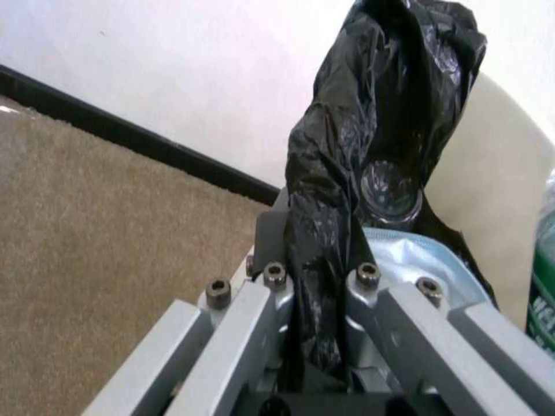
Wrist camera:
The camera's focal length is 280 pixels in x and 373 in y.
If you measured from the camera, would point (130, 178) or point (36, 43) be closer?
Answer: point (36, 43)
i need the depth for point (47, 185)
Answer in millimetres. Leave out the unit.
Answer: 463
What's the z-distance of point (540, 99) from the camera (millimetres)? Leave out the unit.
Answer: 566
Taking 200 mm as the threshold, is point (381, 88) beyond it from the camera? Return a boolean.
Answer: false
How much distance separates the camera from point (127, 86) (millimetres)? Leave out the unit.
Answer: 492
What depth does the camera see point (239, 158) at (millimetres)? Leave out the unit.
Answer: 625
